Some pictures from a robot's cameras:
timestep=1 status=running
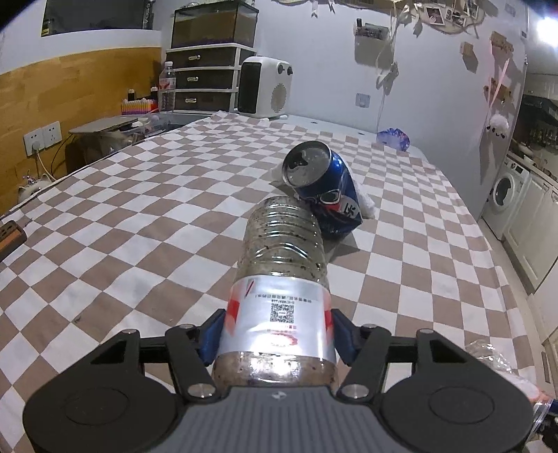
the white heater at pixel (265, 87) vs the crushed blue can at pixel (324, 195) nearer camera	the crushed blue can
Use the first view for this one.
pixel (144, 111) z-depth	875 mm
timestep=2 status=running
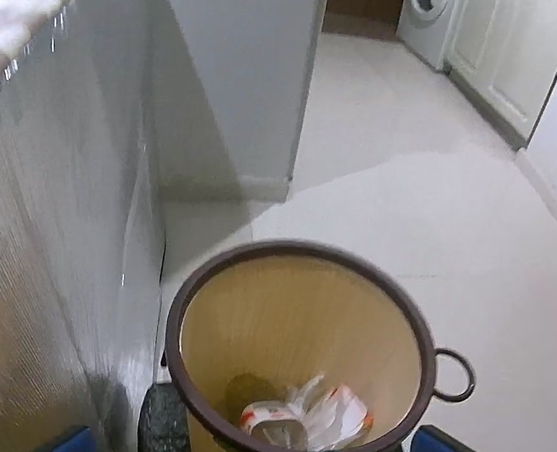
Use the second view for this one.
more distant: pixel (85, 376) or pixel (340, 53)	pixel (340, 53)
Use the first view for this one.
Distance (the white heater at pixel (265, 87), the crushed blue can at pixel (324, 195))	671 mm
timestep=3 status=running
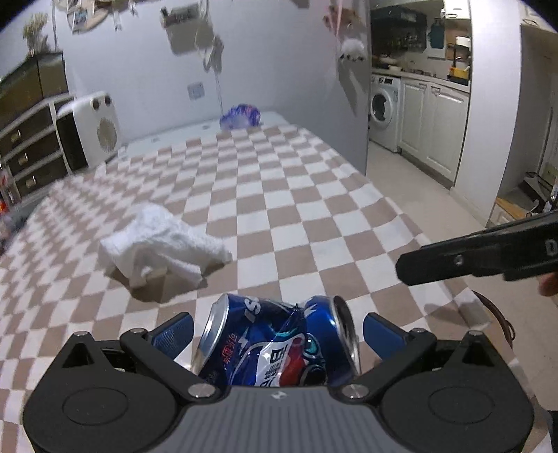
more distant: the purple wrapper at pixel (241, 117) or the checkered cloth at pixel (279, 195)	the purple wrapper
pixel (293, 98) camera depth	835 mm
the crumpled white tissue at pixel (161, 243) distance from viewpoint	211 mm
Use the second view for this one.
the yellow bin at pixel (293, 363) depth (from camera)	582 mm
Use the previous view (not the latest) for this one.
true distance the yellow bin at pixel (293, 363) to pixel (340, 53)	2190 mm
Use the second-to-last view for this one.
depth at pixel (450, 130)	1931 mm
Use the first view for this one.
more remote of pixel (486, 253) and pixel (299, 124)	pixel (299, 124)
